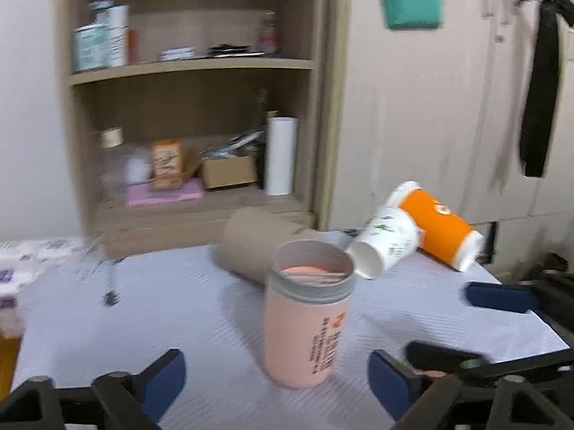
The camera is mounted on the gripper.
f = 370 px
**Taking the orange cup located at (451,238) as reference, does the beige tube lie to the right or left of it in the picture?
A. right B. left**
B

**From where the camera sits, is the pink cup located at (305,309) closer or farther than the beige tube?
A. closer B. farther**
A

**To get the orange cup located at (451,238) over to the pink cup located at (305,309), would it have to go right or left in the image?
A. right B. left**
B

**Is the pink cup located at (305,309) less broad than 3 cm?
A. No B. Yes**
A

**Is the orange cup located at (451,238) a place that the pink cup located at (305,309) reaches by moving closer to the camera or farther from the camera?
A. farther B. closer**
A

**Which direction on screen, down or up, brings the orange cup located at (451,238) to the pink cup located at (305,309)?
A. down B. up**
A

